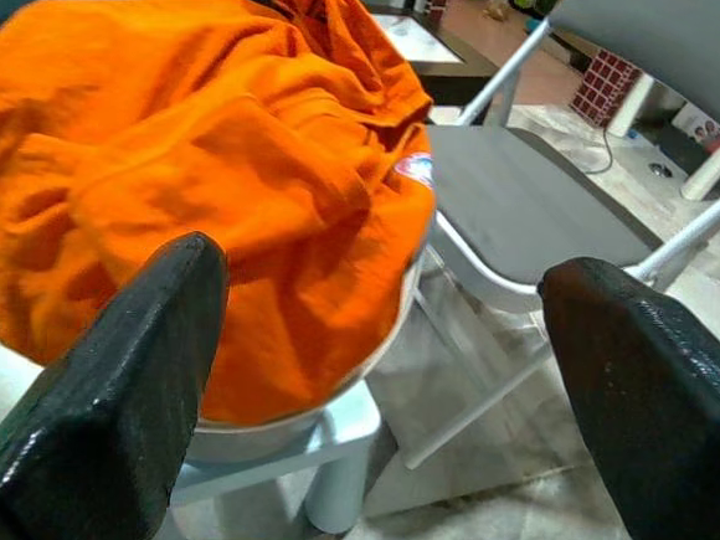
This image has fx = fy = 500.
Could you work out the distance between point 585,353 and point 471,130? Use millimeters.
Around 871mm.
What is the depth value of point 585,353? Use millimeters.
Around 87mm.
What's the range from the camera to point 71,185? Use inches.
Around 9in.
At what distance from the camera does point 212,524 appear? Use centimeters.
Around 76cm.
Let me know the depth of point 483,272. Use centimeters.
Around 62cm.
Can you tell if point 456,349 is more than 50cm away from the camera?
Yes.
